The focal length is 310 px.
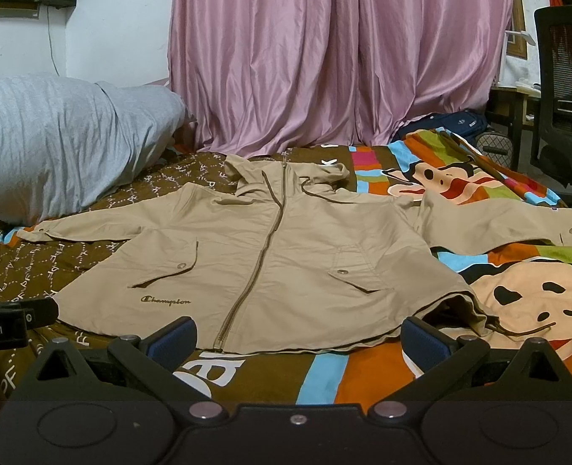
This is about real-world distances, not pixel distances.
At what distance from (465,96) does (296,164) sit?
112.3cm

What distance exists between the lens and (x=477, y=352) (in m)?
0.072

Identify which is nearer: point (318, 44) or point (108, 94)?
point (108, 94)

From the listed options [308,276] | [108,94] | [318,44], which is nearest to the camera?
[308,276]

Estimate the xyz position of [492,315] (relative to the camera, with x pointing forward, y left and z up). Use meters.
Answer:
(0.247, -0.197, -0.079)

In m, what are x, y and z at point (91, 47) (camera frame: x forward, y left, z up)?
(1.403, 1.198, 1.135)

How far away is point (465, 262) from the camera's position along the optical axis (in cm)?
43.0

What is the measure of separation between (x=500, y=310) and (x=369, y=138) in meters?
1.253

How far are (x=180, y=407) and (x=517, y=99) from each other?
59.83 inches

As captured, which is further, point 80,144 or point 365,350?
point 80,144

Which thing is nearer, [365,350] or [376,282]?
[365,350]

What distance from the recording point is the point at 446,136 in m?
0.995

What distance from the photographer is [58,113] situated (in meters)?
0.754

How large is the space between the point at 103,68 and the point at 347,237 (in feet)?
5.915

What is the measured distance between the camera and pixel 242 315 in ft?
1.125

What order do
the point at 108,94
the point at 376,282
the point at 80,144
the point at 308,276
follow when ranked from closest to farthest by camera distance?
the point at 376,282 → the point at 308,276 → the point at 80,144 → the point at 108,94

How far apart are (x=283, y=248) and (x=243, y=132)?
852 mm

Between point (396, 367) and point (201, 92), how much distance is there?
1.510 meters

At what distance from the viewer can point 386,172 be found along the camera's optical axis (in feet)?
3.052

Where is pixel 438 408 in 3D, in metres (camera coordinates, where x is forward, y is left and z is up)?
(0.049, -0.029, -0.034)

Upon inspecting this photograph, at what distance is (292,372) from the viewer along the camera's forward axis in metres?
0.251

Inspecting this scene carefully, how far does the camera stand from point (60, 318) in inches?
13.38

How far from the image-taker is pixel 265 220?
2.102ft
